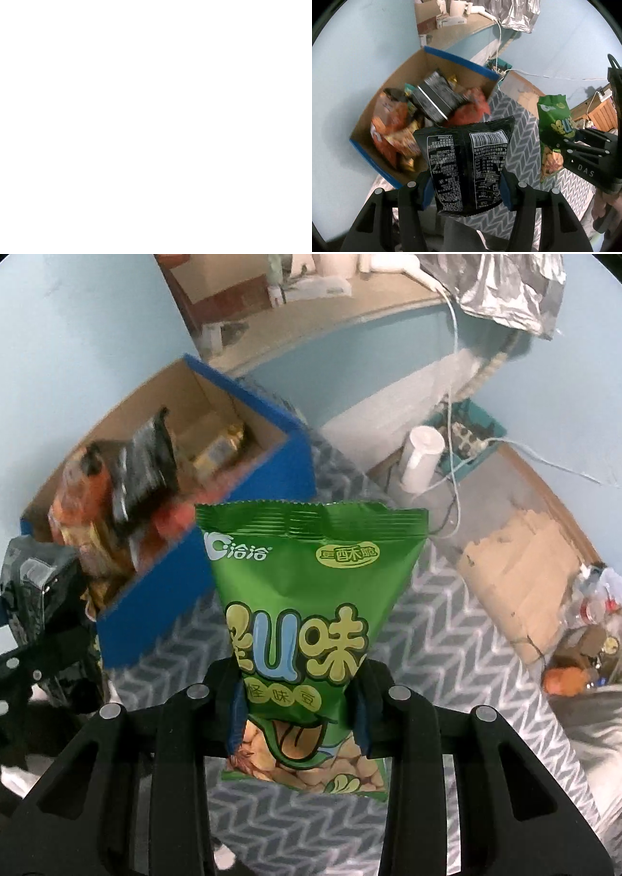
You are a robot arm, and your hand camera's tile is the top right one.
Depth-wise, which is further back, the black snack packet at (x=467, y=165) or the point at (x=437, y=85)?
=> The point at (x=437, y=85)
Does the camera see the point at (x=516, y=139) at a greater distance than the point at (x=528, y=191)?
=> Yes
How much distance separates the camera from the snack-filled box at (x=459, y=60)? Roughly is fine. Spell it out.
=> Twenty-five centimetres
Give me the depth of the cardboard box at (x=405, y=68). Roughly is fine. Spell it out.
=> Twenty-four centimetres
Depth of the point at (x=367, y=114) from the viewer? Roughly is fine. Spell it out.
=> Nineteen centimetres
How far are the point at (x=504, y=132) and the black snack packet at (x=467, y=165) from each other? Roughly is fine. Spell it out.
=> Four centimetres
